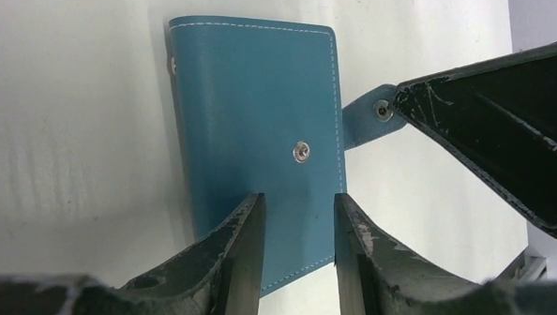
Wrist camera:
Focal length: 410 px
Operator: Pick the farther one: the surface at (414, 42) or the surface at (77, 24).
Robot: the surface at (414, 42)
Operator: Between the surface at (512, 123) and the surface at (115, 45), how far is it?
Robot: 0.14 metres
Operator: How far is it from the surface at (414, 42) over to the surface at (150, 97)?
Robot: 0.21 metres
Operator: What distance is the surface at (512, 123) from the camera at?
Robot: 0.14 metres
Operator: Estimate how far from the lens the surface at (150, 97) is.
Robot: 0.14 metres
